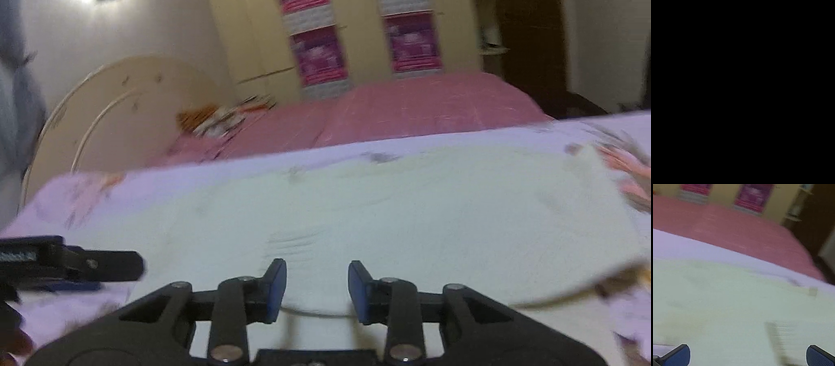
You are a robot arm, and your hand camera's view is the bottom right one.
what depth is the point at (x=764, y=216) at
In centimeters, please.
Roughly 244.1 centimeters.
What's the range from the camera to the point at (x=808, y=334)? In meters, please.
Roughly 0.238 meters.
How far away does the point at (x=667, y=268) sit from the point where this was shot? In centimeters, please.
Roughly 23.4 centimeters.
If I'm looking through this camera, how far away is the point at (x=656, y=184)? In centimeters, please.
Roughly 196.5 centimeters.
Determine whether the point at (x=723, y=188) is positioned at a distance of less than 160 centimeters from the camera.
No.
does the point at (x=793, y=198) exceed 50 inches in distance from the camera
Yes.
